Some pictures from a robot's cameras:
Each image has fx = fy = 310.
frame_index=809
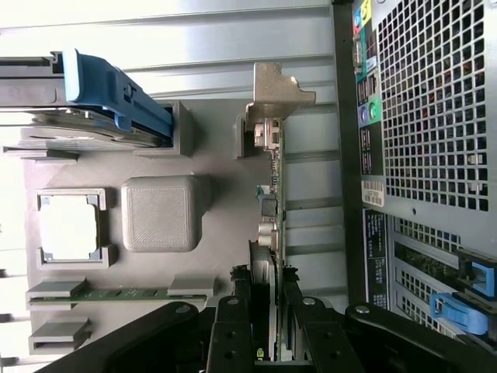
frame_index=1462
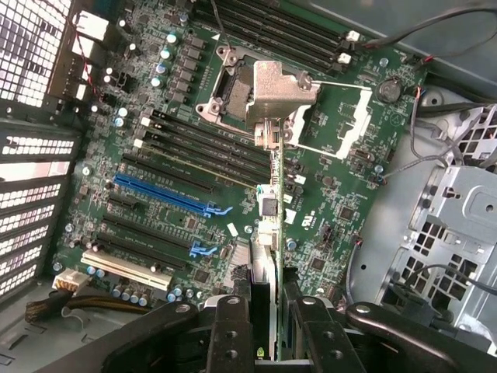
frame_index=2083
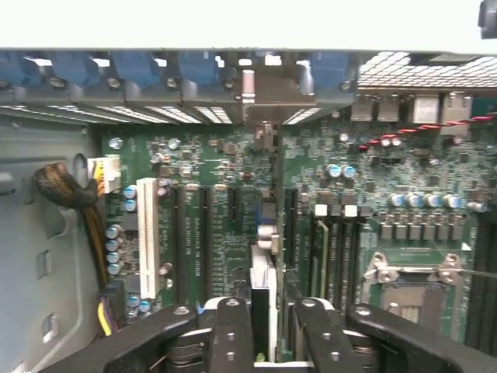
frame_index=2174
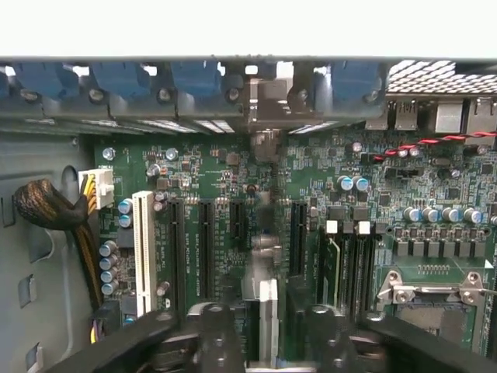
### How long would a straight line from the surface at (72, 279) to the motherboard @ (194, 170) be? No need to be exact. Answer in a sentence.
The Euclidean distance from the surface at (72, 279) to the motherboard @ (194, 170) measures 0.10 m.

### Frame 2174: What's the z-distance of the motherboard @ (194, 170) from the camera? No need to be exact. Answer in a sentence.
Along the camera's viewing axis, the motherboard @ (194, 170) is 0.20 m out.

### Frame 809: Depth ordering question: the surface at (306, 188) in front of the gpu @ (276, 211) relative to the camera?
No

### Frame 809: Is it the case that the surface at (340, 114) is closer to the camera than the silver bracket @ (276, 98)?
No

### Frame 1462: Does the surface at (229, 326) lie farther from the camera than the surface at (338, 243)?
No

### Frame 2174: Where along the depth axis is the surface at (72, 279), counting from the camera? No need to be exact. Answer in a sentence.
The camera sees the surface at (72, 279) at a depth of 0.19 m.

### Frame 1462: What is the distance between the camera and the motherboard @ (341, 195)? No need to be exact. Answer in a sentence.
The motherboard @ (341, 195) lies at roughly 0.30 m from the camera.

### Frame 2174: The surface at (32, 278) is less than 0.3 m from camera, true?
Yes

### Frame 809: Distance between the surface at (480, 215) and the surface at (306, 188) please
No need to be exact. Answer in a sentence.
The distance from the surface at (480, 215) to the surface at (306, 188) is 0.15 m.

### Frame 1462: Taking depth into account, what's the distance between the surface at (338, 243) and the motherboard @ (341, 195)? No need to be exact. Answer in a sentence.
The estimated distance from the motherboard @ (341, 195) to the surface at (338, 243) is 0.05 m.

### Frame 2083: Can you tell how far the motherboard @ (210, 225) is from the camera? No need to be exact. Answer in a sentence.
The distance from the camera to the motherboard @ (210, 225) is 0.22 m.

